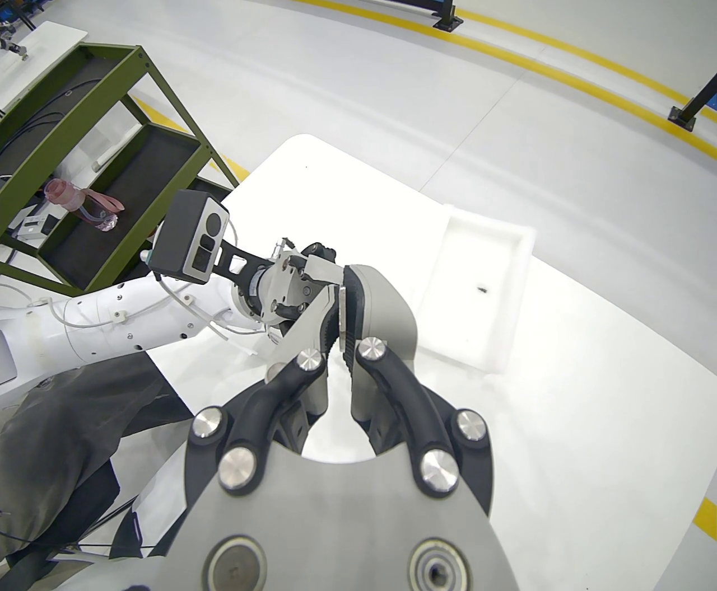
[request] What's the as-the-crow-flies distance from the green metal rack at (78, 125) to the spot at pixel (517, 434)?
[reply] Approx. 111 cm.
[request] Estimate the distance from the camera to the green metal rack at (78, 125).
[reply] Approx. 60 cm.
[request] Compared with the spot at pixel (183, 148), is the shallow white tray at (476, 291) closer to the camera? Reply YES or NO.
[reply] YES.
[request] The spot at pixel (482, 414) or the spot at pixel (98, 272), which one's closer?
[reply] The spot at pixel (482, 414).
[request] What's the depth of the spot at pixel (405, 478) in this frame?
[reply] Approx. 6 cm.
[request] So how far away from us is the spot at pixel (517, 434) in this picture?
[reply] Approx. 38 cm.
